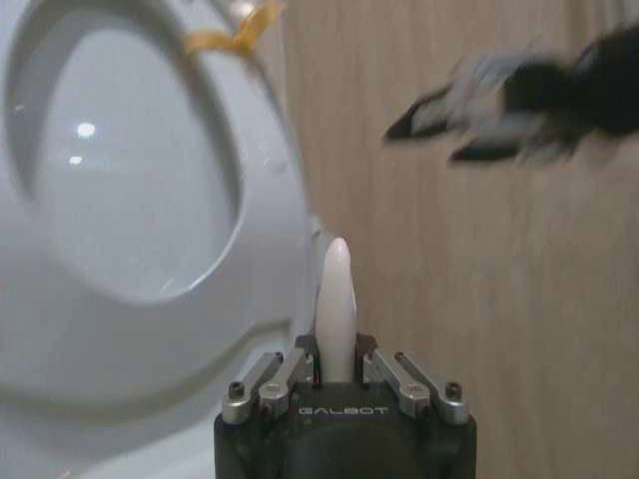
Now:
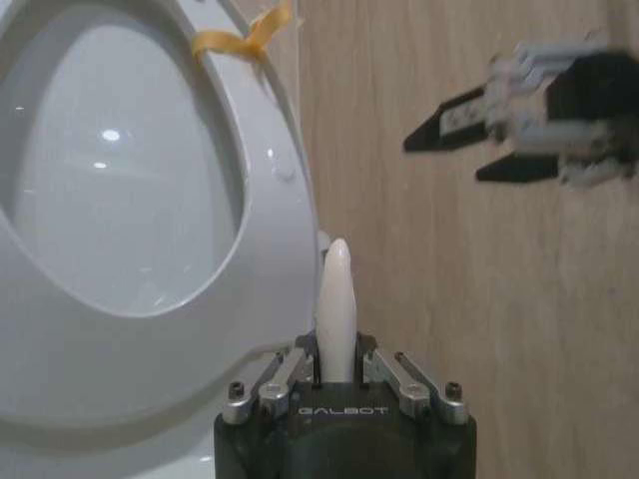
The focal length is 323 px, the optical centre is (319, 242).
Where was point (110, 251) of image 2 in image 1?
[119, 244]
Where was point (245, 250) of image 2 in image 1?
[243, 237]
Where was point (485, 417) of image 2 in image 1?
[466, 379]
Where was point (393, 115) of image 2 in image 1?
[378, 100]
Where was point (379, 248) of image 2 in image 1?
[367, 229]
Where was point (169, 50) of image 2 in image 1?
[162, 50]
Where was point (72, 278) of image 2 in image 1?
[86, 271]
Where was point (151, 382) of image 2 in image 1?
[164, 360]
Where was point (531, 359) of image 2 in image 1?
[506, 324]
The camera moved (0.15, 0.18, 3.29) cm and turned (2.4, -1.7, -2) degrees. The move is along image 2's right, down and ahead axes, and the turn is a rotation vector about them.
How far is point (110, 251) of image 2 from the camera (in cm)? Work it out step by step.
In image 1: (119, 244)
Lens distortion: small
Without the rotation = (119, 244) rotated by (-2.4, 1.7, 2) degrees = (132, 251)
Shift in x = 132 - 110 = 22 px
Pixels from centre = 132 - 319 = -187 px
Depth = (focal length * move right - pixels from centre * move ahead) / shift = (323 * 0.15 - (-187) * 3.29) / 22 = (48.45 - (-615.23)) / 22 = 663.68 / 22 = 30.2 cm
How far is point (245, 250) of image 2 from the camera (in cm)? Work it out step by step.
In image 1: (243, 237)
Lens distortion: small
Without the rotation = (243, 237) rotated by (-2.4, 1.7, 2) degrees = (253, 248)
Shift in x = 253 - 245 = 8 px, too small to triangulate
Depth by eye ≈ 32.1 cm
